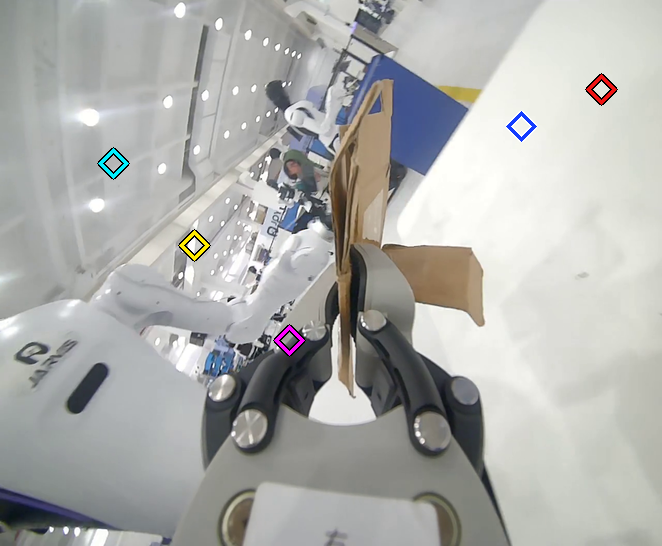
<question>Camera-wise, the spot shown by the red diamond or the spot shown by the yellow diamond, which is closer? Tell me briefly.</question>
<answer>That would be the spot shown by the red diamond.</answer>
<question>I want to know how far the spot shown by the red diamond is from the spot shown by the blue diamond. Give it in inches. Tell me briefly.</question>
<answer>Roughly 4.7 inches in a straight line.</answer>
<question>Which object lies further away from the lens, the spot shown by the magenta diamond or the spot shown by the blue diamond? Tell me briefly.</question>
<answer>Probably the spot shown by the blue diamond.</answer>
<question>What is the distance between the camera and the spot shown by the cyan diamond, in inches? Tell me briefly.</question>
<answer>139.7 inches, roughly.</answer>
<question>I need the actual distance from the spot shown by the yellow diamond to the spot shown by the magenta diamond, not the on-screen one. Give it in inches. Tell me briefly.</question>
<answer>Approximately 247.6 inches.</answer>
